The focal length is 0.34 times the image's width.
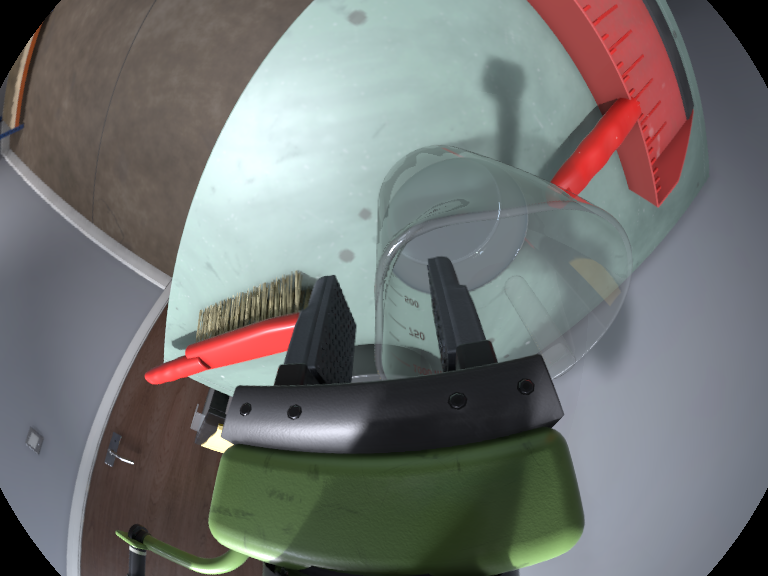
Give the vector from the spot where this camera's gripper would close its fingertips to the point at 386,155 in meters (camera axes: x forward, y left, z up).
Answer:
(0.046, 0.000, 0.102)

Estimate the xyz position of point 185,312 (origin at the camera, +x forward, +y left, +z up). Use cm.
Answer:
(25.8, 24.7, -3.0)

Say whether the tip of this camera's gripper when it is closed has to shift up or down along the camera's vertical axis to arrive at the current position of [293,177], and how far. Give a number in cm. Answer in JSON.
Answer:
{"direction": "up", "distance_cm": 8.9}

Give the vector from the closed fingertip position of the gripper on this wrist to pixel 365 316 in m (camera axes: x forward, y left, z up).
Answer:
(0.150, 0.022, -0.027)

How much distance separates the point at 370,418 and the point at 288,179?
18.3 cm

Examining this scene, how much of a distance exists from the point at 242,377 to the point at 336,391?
14.59 inches

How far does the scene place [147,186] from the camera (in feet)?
2.739

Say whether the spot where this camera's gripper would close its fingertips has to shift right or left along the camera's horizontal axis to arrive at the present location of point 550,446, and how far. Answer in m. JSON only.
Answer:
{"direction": "right", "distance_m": 0.034}

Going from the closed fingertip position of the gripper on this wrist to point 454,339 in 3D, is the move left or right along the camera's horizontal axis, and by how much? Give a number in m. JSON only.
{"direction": "right", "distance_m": 0.020}

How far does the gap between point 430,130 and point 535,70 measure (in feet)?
0.354

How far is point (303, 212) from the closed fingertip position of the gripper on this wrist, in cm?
11.7

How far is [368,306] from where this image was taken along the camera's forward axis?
273mm

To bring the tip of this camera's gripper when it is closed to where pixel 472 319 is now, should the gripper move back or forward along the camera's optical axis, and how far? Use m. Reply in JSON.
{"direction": "back", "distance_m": 0.048}

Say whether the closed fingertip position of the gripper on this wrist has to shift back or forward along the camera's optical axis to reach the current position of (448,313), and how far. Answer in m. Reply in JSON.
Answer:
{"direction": "back", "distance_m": 0.043}

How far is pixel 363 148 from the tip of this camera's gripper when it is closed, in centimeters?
11.5

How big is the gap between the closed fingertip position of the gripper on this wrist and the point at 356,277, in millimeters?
120

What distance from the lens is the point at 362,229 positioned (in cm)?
21.6

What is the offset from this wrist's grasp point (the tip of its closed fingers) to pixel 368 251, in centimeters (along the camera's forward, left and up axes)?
(9.9, 1.6, 3.6)

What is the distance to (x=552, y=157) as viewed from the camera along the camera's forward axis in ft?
0.584

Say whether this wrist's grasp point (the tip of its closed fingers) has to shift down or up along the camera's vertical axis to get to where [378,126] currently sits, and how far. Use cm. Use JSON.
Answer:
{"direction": "up", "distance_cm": 12.0}
